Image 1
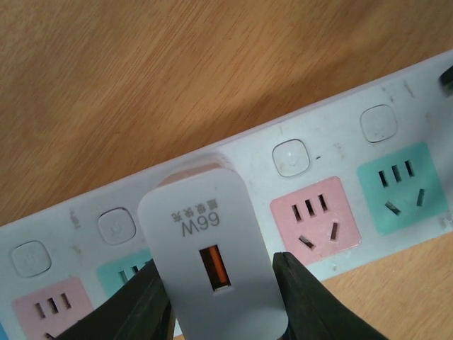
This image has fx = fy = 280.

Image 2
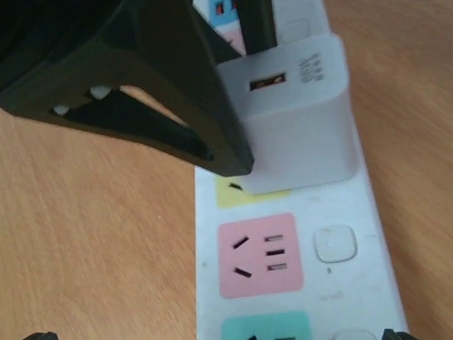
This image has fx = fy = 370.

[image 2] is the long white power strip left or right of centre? right
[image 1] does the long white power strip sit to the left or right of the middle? right
